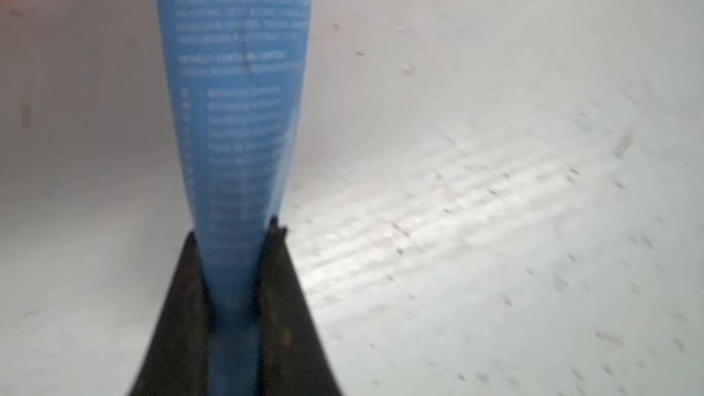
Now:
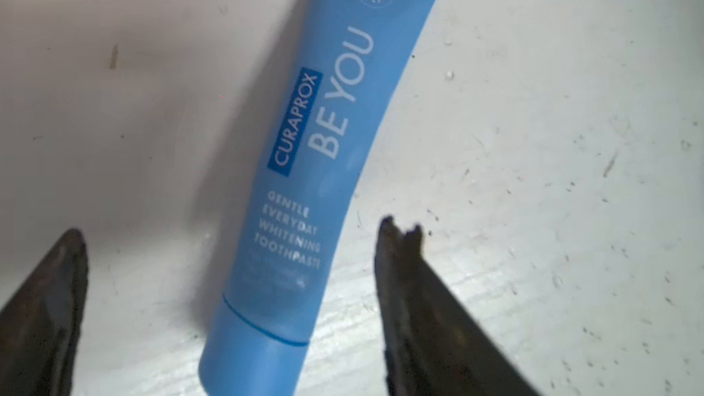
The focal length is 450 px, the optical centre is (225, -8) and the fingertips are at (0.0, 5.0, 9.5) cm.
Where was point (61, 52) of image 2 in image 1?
out of view
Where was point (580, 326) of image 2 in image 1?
[593, 331]
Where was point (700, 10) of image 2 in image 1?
out of view
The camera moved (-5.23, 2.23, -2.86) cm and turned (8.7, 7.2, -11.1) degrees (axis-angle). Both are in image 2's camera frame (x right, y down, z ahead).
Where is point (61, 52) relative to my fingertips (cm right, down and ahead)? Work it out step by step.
Match in image 1: out of view, so can't triangulate
Depth ≈ 16.1 cm
Right of the camera ≈ -5.9 cm
Down from the camera ≈ 2.0 cm
From the fingertips = (right, down, depth) − fingertips = (-5.9, 2.0, 16.1) − (0.0, 5.0, 9.5) = (-5.9, -3.0, 6.6) cm
Would closing now pinch that exact spot? no
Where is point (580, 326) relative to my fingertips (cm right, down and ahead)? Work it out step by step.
Match in image 1: (593, 331)
Lens distortion: small
Corrected for the turn = (593, 331) rotated by (-8.7, -7.2, 11.1) degrees = (472, 482)
Disparity in y = 482 − 326 = 156 px
Pixels from centre = 482 − (-8) = 490 px
Depth = (focal length × move down − pixels from centre × move ahead) / disparity = (450 × 2.23 − 490 × (-2.86)) / 156 = (1003.5 − (-1401.4)) / 156 = 2404.9 / 156 = 15.4 cm
Right of the camera ≈ 12.2 cm
Down from the camera ≈ 10.8 cm
From the fingertips = (right, down, depth) − fingertips = (12.2, 10.8, 15.4) − (0.0, 5.0, 9.5) = (12.2, 5.8, 5.9) cm
Would closing now pinch that exact spot? no
